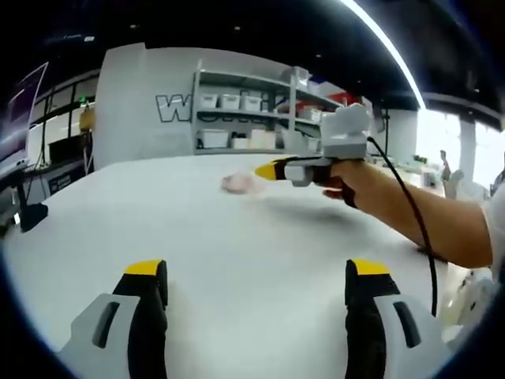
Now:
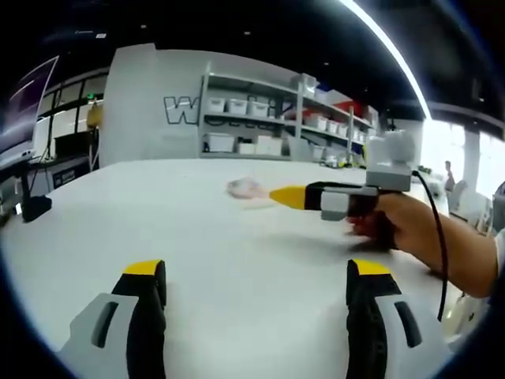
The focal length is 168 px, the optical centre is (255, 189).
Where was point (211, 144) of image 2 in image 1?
[205, 140]
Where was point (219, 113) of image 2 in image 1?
[212, 109]
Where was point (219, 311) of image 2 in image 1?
[218, 307]
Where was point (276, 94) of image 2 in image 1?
[269, 88]
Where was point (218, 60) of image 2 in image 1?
[210, 56]
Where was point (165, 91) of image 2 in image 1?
[157, 90]
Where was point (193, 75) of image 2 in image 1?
[185, 72]
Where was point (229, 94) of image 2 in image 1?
[221, 89]
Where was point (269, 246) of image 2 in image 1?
[266, 240]
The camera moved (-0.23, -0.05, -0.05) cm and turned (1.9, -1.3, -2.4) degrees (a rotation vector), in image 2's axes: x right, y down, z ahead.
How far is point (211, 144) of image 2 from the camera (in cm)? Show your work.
Same point in image 1: (205, 140)
Lens distortion: small
With the camera's turn undone = (205, 140) rotated by (-1.9, 1.3, 2.4) degrees = (212, 144)
Disparity in x = 212 − 211 = 1 px, too small to triangulate
Estimated depth ≈ 230.1 cm
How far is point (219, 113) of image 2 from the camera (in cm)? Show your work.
Same point in image 1: (212, 109)
Lens distortion: too large to triangulate
Estimated depth ≈ 208.7 cm
